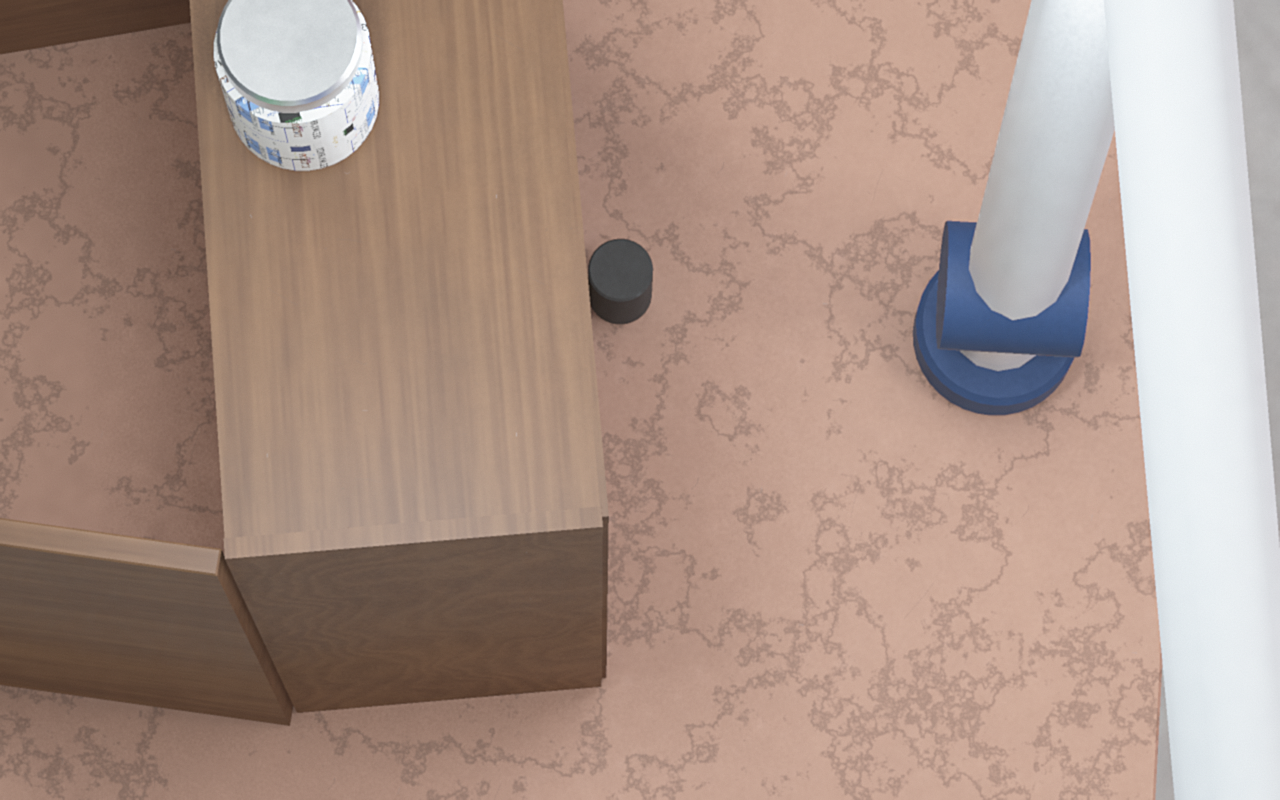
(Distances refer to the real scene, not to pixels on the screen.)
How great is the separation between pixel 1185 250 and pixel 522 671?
0.667 m

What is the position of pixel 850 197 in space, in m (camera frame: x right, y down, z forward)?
(0.135, -0.130, 2.491)

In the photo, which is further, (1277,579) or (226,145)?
(226,145)

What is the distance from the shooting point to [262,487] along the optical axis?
6.398 feet

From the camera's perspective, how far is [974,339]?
2335 millimetres

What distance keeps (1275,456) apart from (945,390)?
98.4 centimetres

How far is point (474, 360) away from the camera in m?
1.967

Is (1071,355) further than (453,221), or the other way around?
(1071,355)

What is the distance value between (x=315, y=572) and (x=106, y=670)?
0.338 metres

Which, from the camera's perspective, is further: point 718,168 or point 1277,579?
point 718,168

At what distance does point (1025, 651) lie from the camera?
2422mm

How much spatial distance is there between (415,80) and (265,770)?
1.872 ft

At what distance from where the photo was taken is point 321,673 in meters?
2.280

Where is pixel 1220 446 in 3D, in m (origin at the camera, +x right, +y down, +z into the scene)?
(0.271, 0.022, 1.811)

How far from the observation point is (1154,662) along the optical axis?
2.421 metres

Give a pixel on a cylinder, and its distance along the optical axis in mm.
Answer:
[620, 281], 2415 mm

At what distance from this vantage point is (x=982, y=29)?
2519mm

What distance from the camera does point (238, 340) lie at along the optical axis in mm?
1968
